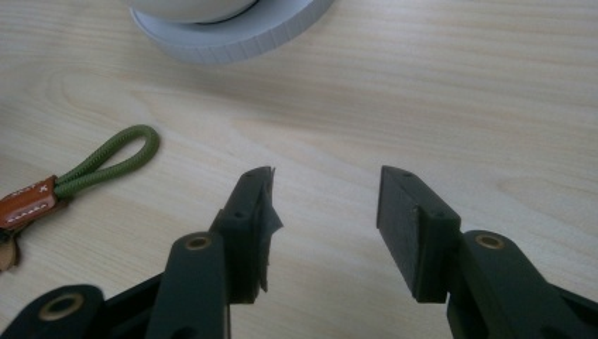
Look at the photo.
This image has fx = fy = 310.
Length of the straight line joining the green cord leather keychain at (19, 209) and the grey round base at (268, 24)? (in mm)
Approx. 184mm.
